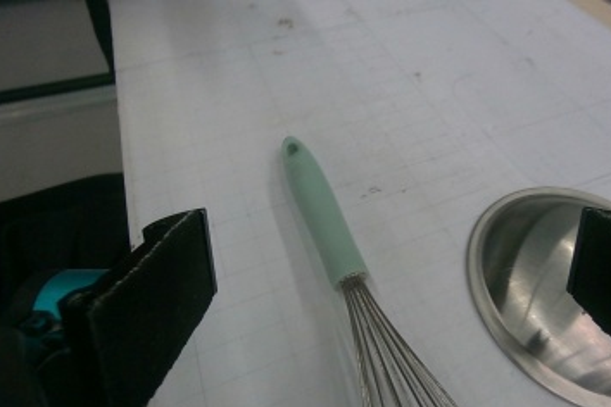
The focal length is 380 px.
**Question:** will need to grip the pale green handle, how wide is it
Answer in inches. Round it.
**Answer:** 1

**Question:** Length of the straight line joining the whisk located at (x=403, y=388) and the pale green handle located at (x=316, y=200)? Answer in inches. Round it.
**Answer:** 5

